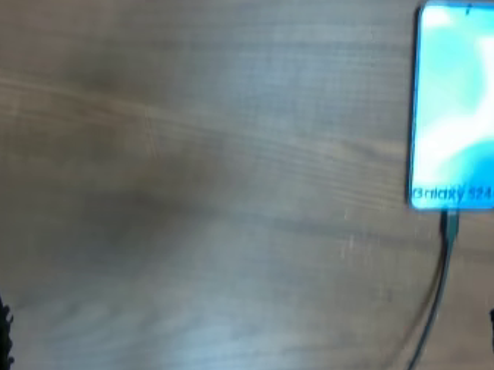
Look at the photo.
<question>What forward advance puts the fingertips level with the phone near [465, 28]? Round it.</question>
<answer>around 0.29 metres</answer>
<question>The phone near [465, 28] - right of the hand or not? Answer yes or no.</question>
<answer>yes</answer>
